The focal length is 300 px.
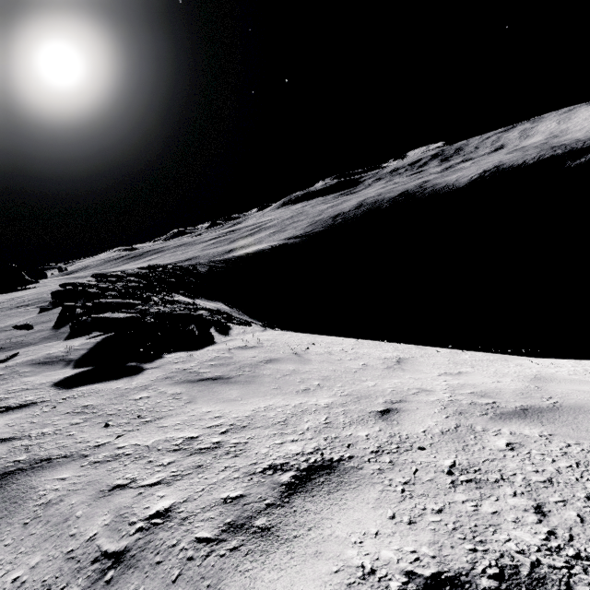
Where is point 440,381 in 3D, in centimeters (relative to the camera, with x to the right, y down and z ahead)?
(223, 132, 453)

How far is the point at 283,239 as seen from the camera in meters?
75.4

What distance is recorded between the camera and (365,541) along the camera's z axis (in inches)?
53.1

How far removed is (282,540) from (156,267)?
37.0 meters

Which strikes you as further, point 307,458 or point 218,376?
point 218,376

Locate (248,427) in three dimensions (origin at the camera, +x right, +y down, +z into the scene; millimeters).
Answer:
(-461, 1310, 2922)

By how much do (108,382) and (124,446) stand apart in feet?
8.06

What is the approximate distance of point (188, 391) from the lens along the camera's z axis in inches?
167

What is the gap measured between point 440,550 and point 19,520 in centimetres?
232

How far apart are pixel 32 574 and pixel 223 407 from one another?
7.58 ft

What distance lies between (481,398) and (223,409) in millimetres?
3084

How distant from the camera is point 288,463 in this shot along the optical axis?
213 cm

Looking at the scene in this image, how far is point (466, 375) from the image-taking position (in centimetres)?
484

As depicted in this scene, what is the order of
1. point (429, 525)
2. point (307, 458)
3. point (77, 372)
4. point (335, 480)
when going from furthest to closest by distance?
1. point (77, 372)
2. point (307, 458)
3. point (335, 480)
4. point (429, 525)

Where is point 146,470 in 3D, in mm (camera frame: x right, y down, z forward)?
(-1075, 1269, 2131)

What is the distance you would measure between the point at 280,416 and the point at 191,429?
0.92m

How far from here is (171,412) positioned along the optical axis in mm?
3568

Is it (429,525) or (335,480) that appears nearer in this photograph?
(429,525)

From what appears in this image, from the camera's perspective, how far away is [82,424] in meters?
3.27

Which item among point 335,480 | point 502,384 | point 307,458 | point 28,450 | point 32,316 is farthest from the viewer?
point 32,316

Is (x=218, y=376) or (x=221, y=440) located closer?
(x=221, y=440)

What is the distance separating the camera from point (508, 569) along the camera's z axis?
1166mm

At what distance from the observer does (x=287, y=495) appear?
68.4 inches
